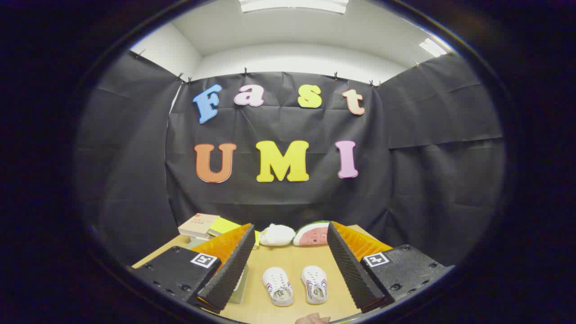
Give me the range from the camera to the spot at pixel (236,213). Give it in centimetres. Approximately 85.2 centimeters
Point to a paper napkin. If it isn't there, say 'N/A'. N/A
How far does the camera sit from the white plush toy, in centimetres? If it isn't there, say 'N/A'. Approximately 61.5 centimeters
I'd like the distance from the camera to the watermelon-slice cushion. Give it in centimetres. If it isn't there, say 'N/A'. Approximately 62.3 centimeters
